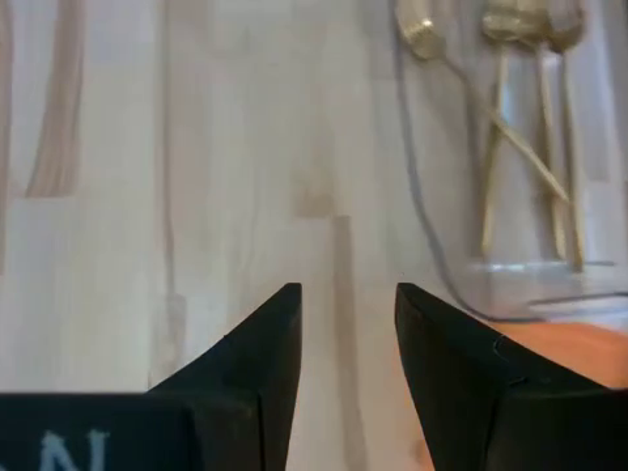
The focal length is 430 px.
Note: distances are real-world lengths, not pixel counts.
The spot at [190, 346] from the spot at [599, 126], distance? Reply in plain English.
They're about 33.0 centimetres apart.
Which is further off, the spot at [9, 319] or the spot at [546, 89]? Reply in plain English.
Looks like the spot at [546, 89].
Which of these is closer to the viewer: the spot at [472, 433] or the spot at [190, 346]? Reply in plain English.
The spot at [472, 433] sits closer.
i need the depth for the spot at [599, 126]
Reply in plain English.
Roughly 31.0 centimetres from the viewpoint.
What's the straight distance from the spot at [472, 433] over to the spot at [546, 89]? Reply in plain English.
Straight line: 31.5 centimetres.
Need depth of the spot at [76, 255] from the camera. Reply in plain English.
The spot at [76, 255] sits about 27.0 centimetres away.
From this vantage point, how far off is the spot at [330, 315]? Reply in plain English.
It's about 27.8 centimetres away.
